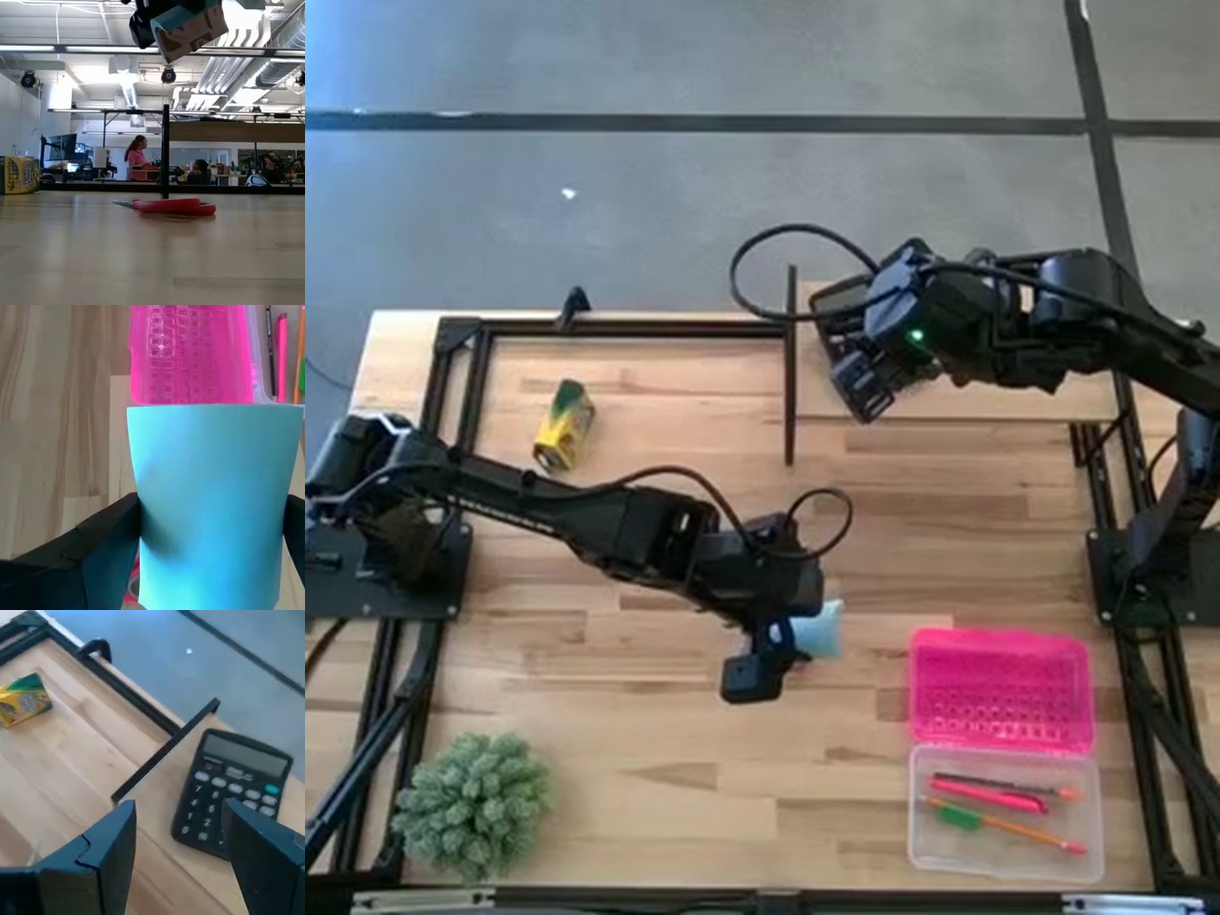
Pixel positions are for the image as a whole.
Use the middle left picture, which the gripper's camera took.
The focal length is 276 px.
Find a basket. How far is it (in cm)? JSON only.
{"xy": [185, 356], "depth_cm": 34.9}
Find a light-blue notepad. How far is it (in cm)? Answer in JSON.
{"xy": [210, 500], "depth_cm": 8.3}
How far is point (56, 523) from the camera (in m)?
0.269
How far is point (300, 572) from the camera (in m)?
0.092
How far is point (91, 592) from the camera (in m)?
0.063
